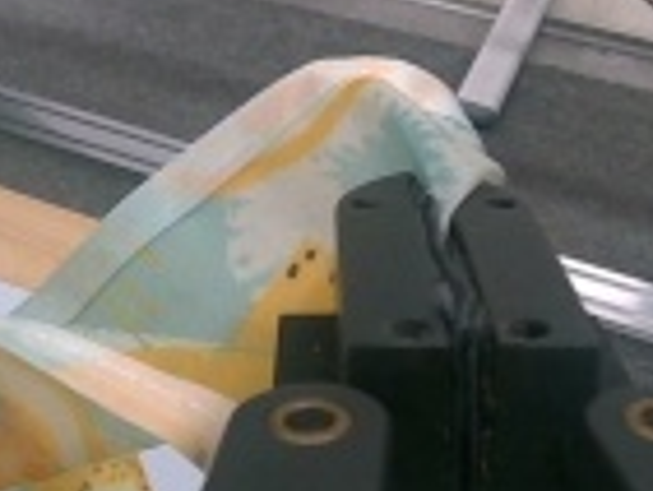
Work out how far the point at x=215, y=62 is from the camera's viewpoint.

I'd estimate 5.2 ft.

Report the depth value at the point at x=76, y=16.

It's roughly 5.4 ft from the lens.

How far does the camera sit from the point at x=2, y=104?

It's roughly 5.0 ft from the lens.

From the camera, how far is the point at x=414, y=2?

About 5.6 ft from the camera.

The point at x=48, y=85 closer than 8.1 ft to the lens? True or false?

True.

